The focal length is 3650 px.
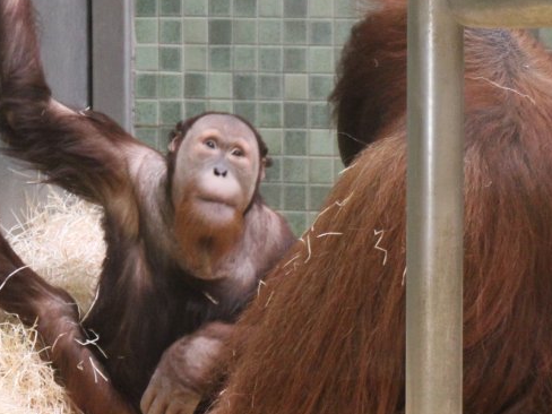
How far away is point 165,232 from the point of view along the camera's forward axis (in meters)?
6.03

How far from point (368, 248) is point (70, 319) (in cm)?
160

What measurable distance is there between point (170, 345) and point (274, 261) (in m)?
0.23

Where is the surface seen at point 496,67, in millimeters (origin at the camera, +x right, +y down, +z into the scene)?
(296, -188, 4904)

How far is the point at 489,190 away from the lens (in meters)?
4.57

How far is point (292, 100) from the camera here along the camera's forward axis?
7.28 meters

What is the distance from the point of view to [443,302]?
367 centimetres

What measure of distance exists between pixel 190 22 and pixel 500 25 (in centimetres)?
381

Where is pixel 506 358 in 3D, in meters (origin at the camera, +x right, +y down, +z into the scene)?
(0.29, 0.19, 4.61)

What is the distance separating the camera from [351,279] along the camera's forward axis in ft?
15.0

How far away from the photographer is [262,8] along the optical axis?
7285mm

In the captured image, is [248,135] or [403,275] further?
[248,135]

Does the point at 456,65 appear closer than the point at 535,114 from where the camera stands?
Yes

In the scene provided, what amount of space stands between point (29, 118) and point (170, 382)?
55 cm

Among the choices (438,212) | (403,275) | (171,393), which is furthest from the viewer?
(171,393)

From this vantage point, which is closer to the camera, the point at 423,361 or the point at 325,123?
the point at 423,361

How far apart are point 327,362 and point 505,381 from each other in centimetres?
24

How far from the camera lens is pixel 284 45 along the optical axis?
727cm

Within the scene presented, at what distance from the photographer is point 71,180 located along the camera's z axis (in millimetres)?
6101

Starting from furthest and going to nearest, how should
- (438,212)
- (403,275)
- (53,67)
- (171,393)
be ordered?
(53,67) > (171,393) > (403,275) > (438,212)

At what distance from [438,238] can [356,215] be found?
967 mm

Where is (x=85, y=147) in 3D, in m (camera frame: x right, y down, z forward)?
(-0.32, -0.10, 6.07)

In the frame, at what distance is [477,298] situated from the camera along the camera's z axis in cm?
453
